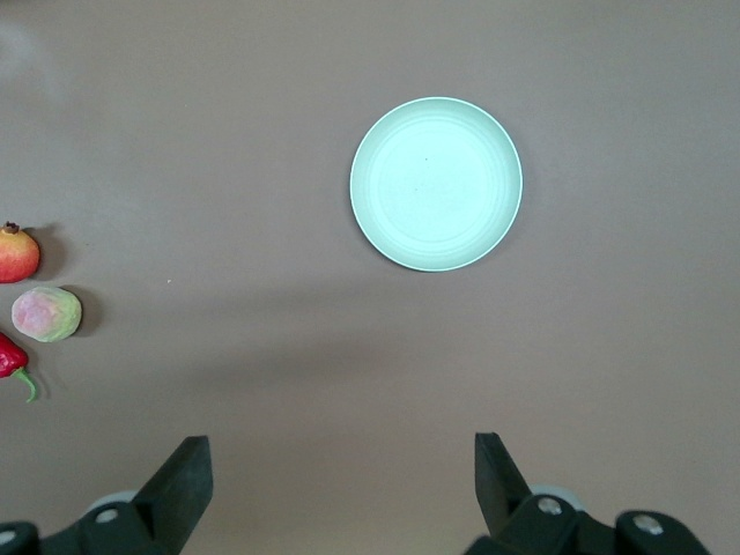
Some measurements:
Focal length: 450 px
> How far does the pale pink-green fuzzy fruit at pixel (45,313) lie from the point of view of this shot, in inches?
~23.3 in
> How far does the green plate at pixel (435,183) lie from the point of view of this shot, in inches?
~23.7 in
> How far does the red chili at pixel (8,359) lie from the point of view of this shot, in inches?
~25.1 in
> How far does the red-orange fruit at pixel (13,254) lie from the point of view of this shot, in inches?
~23.0 in
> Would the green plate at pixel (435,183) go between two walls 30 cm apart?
yes
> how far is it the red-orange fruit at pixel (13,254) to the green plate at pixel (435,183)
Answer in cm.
~56.7 cm
